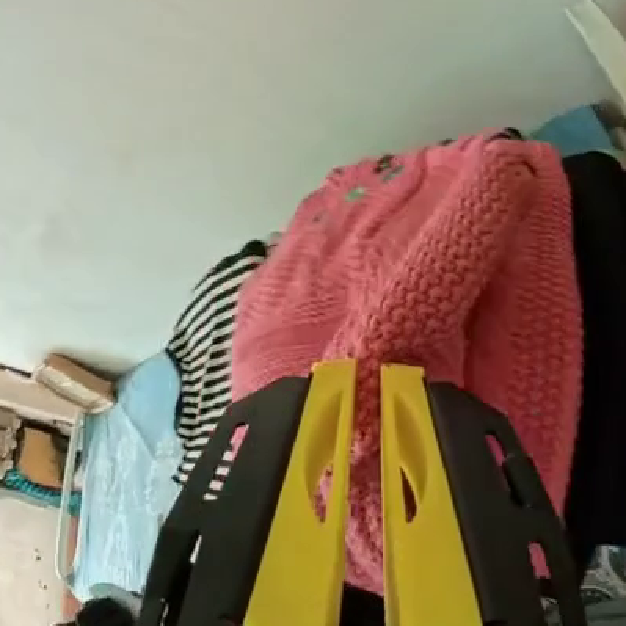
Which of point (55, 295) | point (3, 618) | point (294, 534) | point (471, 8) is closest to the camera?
point (294, 534)

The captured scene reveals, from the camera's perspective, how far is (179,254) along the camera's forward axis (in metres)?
0.953

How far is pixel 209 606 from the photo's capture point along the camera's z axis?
0.189ft

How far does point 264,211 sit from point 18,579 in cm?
365.2

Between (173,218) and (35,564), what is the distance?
3474 millimetres

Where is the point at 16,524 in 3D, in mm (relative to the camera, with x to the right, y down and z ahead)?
(-2365, 1525, 2744)

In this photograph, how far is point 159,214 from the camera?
2.730 feet

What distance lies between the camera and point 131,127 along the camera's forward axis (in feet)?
2.126

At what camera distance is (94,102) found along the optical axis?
23.63 inches

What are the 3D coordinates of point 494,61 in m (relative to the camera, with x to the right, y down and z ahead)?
(0.226, -0.337, 0.501)

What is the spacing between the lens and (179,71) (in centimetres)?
55.9

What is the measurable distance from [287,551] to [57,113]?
0.771 metres

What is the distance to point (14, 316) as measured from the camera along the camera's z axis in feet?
4.167

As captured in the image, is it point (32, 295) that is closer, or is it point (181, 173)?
point (181, 173)

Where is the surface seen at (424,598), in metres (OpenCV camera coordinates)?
(0.017, 0.044, 0.057)

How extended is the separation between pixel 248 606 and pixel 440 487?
4.1 centimetres

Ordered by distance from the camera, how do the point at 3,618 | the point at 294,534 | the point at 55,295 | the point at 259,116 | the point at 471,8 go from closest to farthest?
the point at 294,534 → the point at 471,8 → the point at 259,116 → the point at 55,295 → the point at 3,618

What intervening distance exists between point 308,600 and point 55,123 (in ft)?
2.616

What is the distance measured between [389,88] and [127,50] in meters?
0.359

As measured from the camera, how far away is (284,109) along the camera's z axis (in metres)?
0.614

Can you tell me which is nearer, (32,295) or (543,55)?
(543,55)

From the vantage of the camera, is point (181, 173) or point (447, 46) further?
point (181, 173)

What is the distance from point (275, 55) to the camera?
0.536 meters
